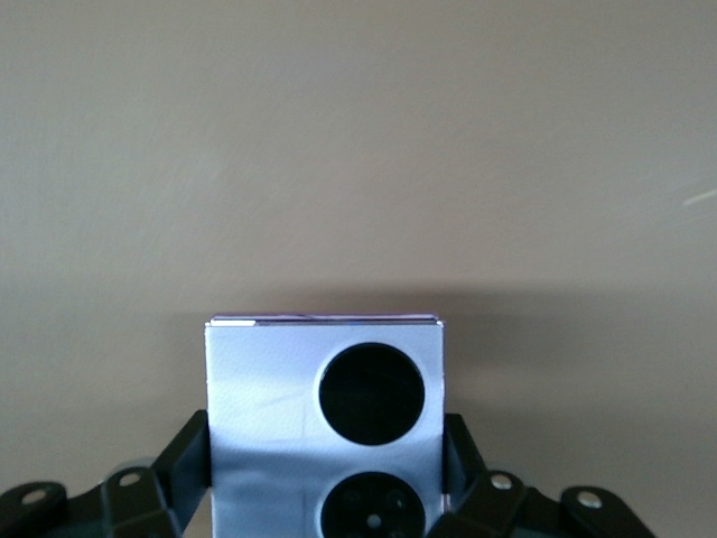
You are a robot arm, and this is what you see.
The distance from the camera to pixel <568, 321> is 18.0 centimeters.
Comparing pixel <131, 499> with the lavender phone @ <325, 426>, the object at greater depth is the lavender phone @ <325, 426>.
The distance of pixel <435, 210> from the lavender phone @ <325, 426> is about 9.4 centimeters.
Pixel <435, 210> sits 17.7 centimeters from the camera.
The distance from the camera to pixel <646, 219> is 17.9 centimeters.
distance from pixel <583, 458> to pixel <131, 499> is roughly 17.1 centimeters
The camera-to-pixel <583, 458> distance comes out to 18.3 centimeters.
